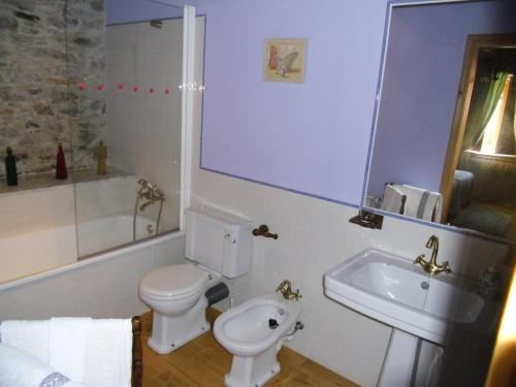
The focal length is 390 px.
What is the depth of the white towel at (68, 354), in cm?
118.6
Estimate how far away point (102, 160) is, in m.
3.312
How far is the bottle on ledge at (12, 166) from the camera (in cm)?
279.1
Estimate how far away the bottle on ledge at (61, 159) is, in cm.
303.9
